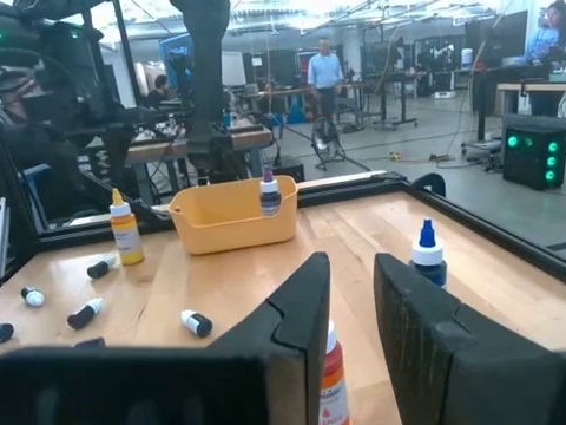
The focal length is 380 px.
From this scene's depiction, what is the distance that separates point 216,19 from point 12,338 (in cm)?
56.0

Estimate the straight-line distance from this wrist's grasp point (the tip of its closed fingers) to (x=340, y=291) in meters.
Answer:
0.365

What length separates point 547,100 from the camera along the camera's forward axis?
10.194 feet

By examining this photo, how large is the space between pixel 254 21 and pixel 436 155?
258.0 cm

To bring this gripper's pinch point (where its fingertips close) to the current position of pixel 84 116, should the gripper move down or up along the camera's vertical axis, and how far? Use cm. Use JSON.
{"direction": "up", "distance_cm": 14.4}

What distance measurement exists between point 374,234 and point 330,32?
4509mm

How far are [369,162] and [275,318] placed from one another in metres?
4.032

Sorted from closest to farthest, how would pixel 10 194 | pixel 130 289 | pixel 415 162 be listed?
pixel 130 289
pixel 10 194
pixel 415 162

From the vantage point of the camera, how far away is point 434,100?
4671 millimetres

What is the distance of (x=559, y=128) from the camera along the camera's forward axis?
2893mm

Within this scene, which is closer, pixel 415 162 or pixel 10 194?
pixel 10 194

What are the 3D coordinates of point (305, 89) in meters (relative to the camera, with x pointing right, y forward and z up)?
(0.283, 4.506, 1.465)

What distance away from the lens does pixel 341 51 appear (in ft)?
15.133

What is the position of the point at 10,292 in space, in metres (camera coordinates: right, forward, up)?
(-0.397, 0.593, -0.117)

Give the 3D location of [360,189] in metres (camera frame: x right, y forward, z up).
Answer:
(0.166, 0.800, 0.049)

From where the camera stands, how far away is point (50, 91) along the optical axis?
0.523 m

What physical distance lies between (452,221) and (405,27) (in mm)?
4616

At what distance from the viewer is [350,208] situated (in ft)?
2.439

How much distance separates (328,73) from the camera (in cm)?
445.1

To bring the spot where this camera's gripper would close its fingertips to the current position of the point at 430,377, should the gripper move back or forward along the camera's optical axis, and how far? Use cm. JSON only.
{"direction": "back", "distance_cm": 4.3}

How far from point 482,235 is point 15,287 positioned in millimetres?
707

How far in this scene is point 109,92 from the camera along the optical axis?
542mm

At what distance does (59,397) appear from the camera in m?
0.037

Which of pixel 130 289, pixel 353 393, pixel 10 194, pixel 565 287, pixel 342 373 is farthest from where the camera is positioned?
pixel 10 194

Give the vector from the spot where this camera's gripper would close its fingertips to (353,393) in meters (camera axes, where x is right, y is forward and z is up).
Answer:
(0.037, 0.201, -0.131)

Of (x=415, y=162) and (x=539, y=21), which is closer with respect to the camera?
(x=539, y=21)

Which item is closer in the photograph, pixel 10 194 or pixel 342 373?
pixel 342 373
